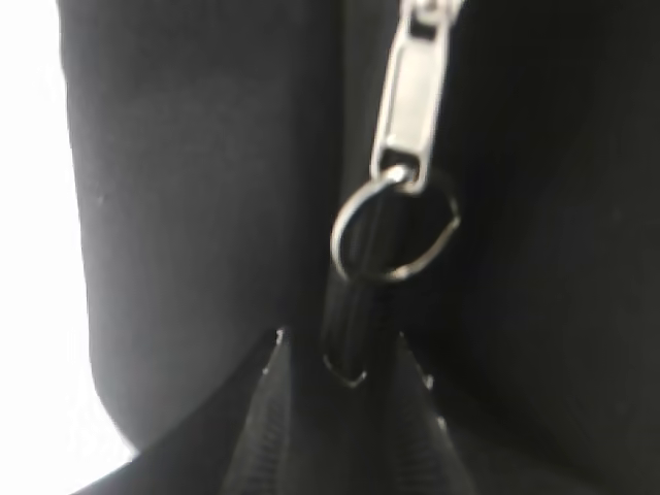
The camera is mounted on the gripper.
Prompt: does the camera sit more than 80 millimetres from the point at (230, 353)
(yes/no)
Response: Yes.

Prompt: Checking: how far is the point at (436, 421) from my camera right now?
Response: 80 millimetres.

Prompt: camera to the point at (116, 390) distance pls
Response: 137 millimetres.

